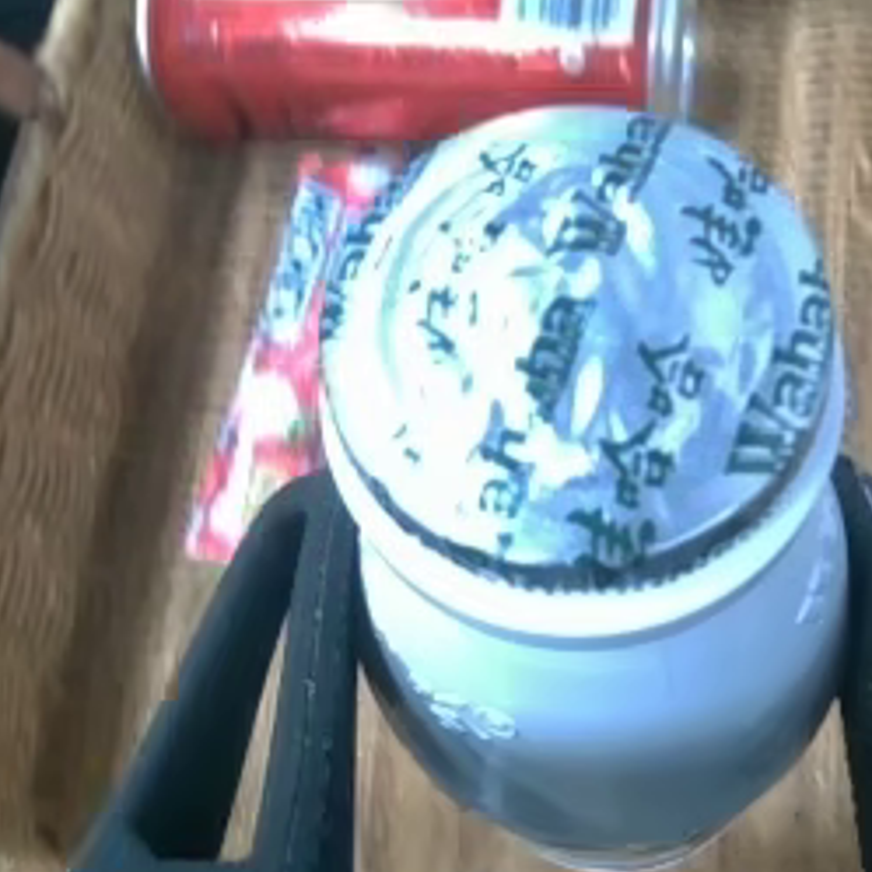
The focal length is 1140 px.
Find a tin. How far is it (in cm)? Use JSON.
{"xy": [316, 33], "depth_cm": 30.5}
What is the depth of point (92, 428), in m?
0.322
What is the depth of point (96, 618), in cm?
31.9
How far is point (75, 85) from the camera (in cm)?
30.3
